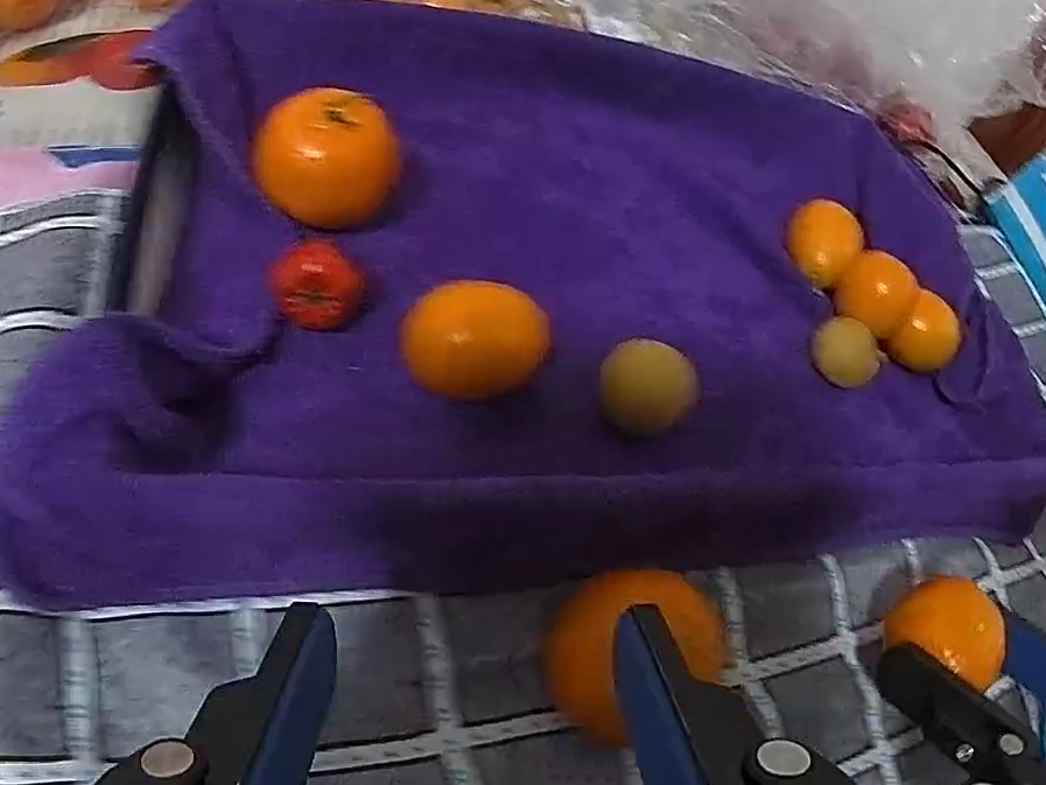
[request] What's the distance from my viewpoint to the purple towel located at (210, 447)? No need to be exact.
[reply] 16 centimeters
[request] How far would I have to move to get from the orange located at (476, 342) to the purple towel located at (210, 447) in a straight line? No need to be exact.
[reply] 7 centimeters
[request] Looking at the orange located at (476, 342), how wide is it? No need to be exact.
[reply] 4 centimeters
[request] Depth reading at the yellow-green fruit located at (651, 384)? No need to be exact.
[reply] 19 centimeters
